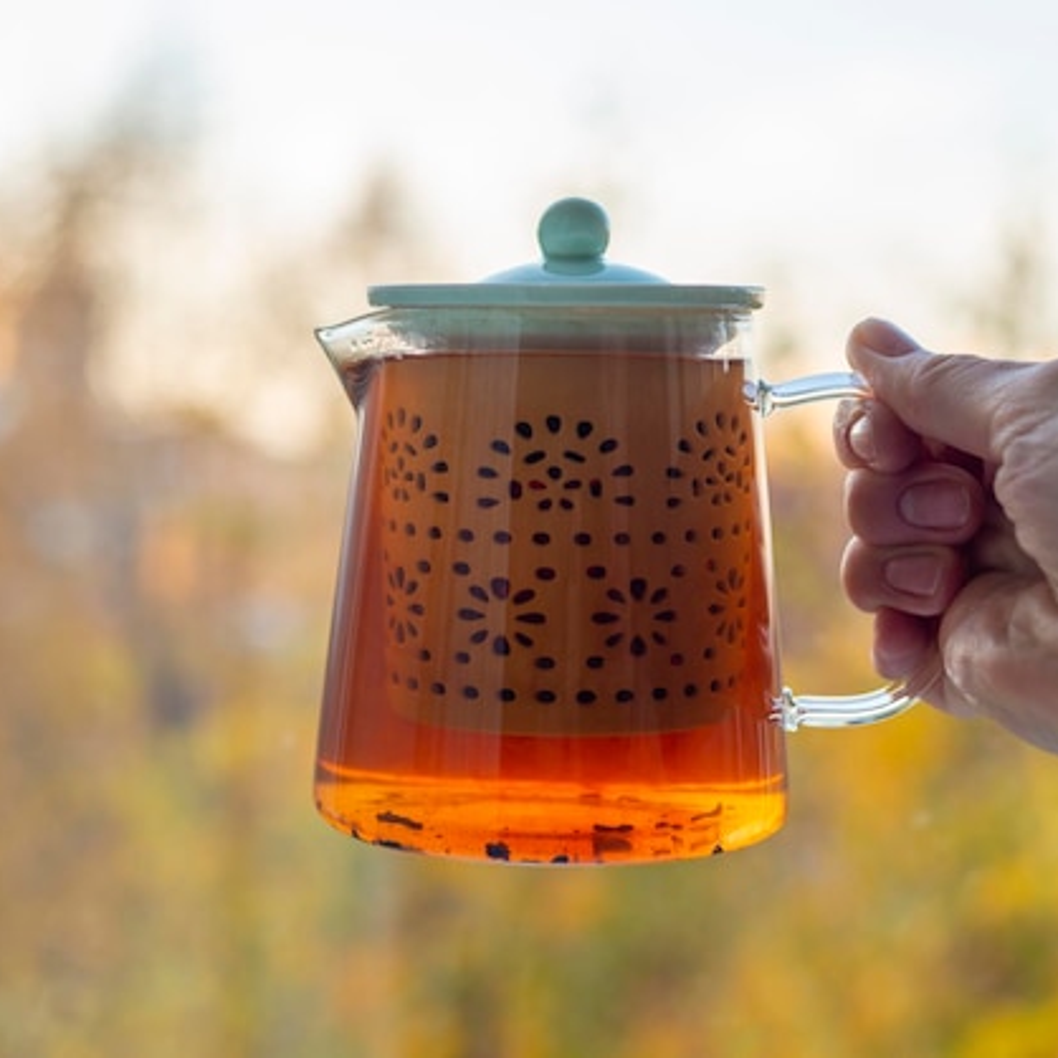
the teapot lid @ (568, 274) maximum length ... 8.4 cm
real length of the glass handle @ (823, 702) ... 8.1 cm
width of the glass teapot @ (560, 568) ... 12.1 cm
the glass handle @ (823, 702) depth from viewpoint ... 63.7 cm
